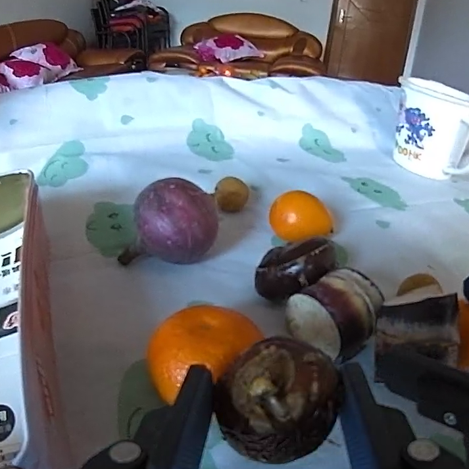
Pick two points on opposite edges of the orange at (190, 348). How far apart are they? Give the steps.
Real span ≈ 4.4 cm
Edge pixels: (148, 371), (248, 317)
Span in pixels = √((248 - 148)² + (371 - 317)²) = 114 px
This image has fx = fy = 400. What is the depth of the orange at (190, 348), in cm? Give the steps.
Depth = focal length · real span / span in pixels = 400 · 4.4 / 114 = 15.4 cm
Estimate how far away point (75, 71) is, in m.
2.426
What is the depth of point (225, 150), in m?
0.383
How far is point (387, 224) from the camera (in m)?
0.300
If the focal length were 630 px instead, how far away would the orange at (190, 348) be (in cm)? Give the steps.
Depth = focal length · real span / span in pixels = 630 · 4.4 / 114 = 24.3 cm
